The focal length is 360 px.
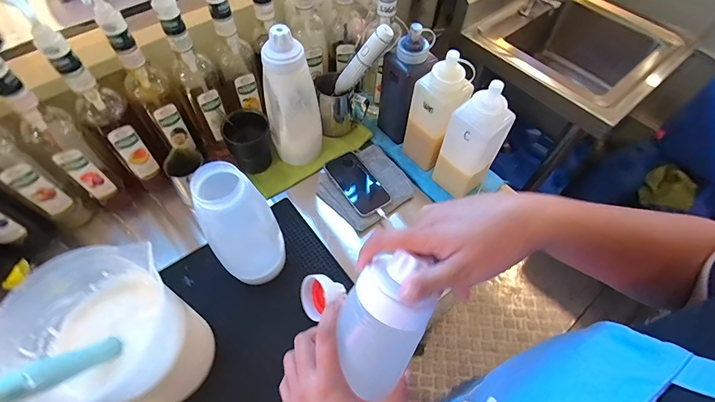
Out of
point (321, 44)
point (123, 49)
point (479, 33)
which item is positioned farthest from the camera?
point (479, 33)

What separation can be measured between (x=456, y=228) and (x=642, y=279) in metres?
0.184

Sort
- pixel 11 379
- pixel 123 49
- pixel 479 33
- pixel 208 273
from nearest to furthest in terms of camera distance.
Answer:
pixel 11 379, pixel 123 49, pixel 208 273, pixel 479 33

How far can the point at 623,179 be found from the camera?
131.5 cm

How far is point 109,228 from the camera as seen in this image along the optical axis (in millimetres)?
705

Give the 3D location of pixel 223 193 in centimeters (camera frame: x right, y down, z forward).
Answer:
(-16.1, -0.9, 43.1)

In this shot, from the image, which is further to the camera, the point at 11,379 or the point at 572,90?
the point at 572,90

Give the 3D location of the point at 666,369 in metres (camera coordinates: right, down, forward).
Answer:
(0.161, 0.088, 0.186)

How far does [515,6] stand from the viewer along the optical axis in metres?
1.072

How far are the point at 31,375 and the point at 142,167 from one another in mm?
398

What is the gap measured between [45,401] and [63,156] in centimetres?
35.8

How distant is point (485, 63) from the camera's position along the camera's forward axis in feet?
3.322

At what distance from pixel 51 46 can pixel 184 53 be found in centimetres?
17.0

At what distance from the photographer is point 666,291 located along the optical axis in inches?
12.22

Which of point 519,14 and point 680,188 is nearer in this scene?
point 519,14

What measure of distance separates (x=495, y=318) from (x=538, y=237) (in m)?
1.276

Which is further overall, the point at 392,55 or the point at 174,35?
the point at 392,55

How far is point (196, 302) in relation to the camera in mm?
610

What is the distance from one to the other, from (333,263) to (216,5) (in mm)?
453

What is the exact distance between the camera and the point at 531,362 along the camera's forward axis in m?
0.265

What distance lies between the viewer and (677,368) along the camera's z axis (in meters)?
0.184

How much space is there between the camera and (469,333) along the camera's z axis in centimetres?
135.3

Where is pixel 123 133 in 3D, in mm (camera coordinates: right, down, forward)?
(-378, -109, 578)
